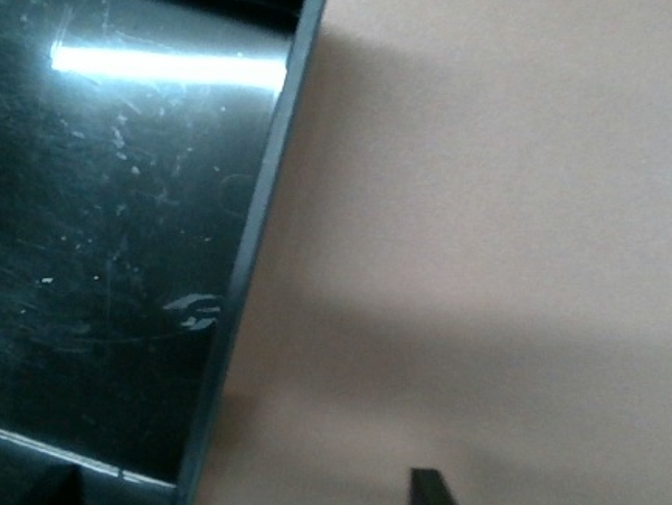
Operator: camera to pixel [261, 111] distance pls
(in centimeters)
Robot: The depth is 20.6 cm.
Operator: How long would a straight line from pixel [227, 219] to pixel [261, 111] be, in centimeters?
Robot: Somewhere around 3.9 cm.
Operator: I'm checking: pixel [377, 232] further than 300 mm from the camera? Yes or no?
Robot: No
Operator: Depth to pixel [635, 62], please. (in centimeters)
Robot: That's 20.8 cm.
